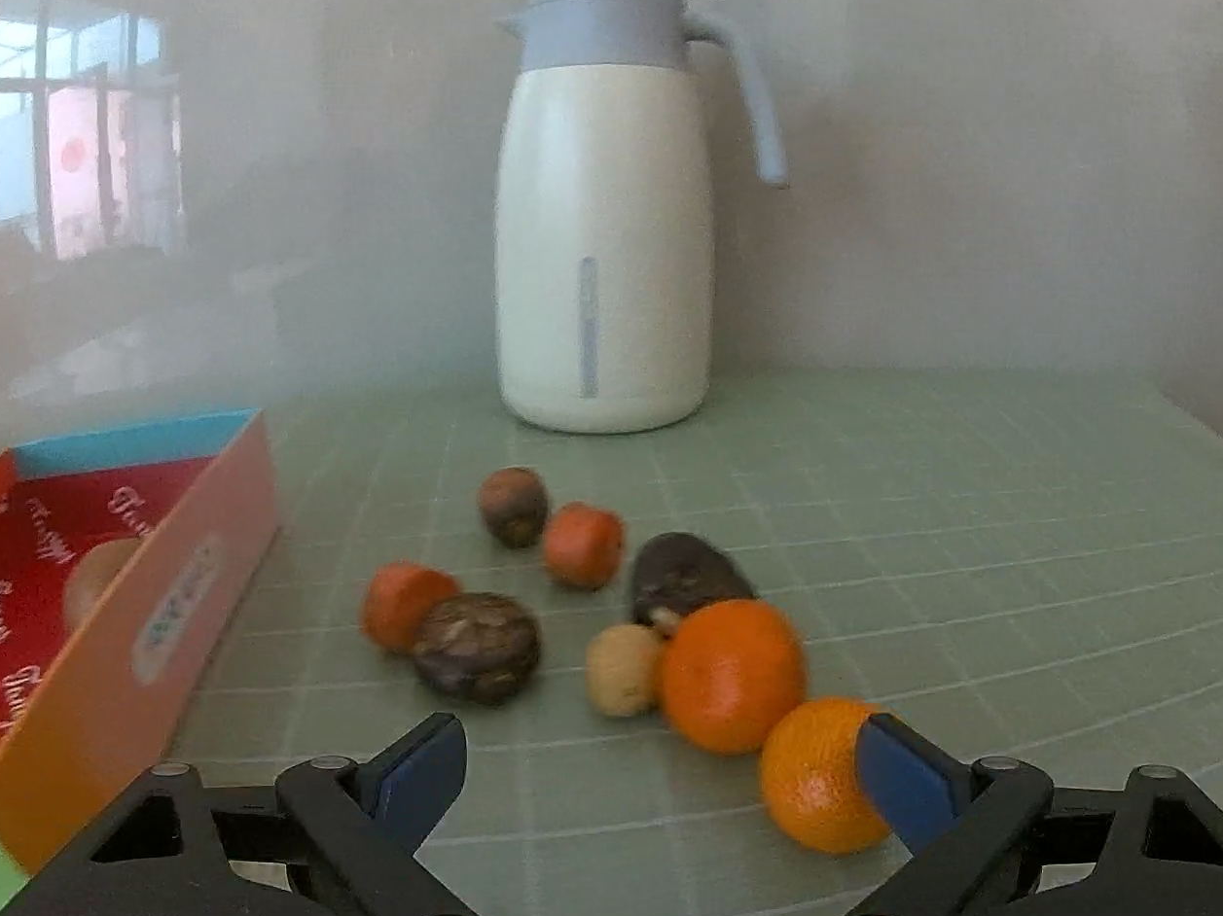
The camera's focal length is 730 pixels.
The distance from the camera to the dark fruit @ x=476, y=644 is 20.7 cm.
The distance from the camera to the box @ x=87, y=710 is 14.4 cm.
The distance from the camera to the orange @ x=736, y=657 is 18.3 cm.
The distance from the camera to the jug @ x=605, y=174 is 33.7 cm.
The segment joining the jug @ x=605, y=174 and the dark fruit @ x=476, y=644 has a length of 25.6 cm.
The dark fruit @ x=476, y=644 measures 3.8 cm across.
